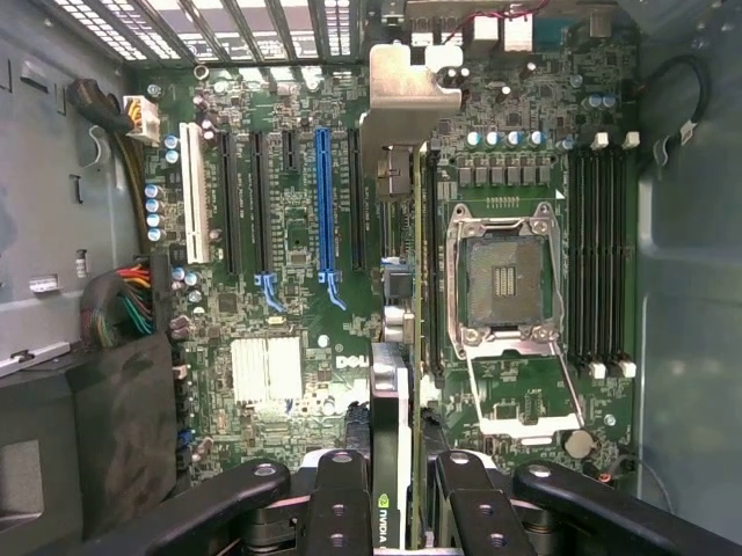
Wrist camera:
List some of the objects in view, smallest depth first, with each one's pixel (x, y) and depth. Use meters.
multicolored wire bundle: [133, 109], 0.264 m
multicolored wire bundle: [136, 295], 0.267 m
white pci slot: [190, 134], 0.281 m
blue pcie slot: [328, 276], 0.288 m
black memory slot: [289, 137], 0.290 m
black memory slot: [259, 153], 0.290 m
black memory slot: [228, 178], 0.292 m
black memory slot: [357, 205], 0.297 m
black memory slot: [595, 185], 0.301 m
black memory slot: [622, 199], 0.301 m
black memory slot: [604, 234], 0.302 m
black memory slot: [581, 194], 0.302 m
white heatsink: [263, 370], 0.302 m
green motherboard: [284, 308], 0.303 m
black memory slot: [610, 216], 0.304 m
black memory slot: [433, 319], 0.305 m
metal cpu socket: [503, 272], 0.305 m
black memory slot: [573, 312], 0.307 m

